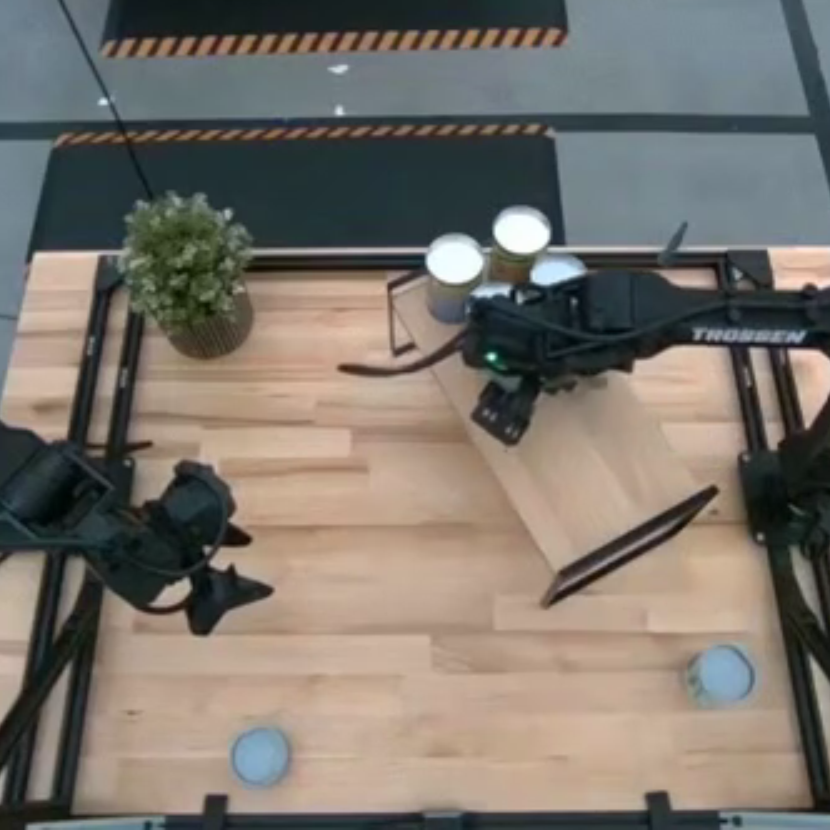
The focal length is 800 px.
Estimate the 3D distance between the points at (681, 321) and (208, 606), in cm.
48.0
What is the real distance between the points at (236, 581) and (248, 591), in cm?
5.1
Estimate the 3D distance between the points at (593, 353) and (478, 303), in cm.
11.9
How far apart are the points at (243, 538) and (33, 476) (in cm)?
25.6
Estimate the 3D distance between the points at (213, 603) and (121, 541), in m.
0.11
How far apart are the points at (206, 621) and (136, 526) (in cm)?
12.1
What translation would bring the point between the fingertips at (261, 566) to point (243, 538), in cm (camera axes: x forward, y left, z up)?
2.0, 2.3, 2.5
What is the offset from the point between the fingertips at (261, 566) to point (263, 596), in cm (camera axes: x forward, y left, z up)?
-3.9, -1.1, -2.1
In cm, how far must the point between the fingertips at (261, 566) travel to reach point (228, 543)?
4.6
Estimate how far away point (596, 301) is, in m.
0.66
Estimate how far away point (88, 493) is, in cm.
68.0
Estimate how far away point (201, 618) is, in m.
0.72
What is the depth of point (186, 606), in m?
0.74
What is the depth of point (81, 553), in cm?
67.3
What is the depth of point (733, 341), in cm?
66.5
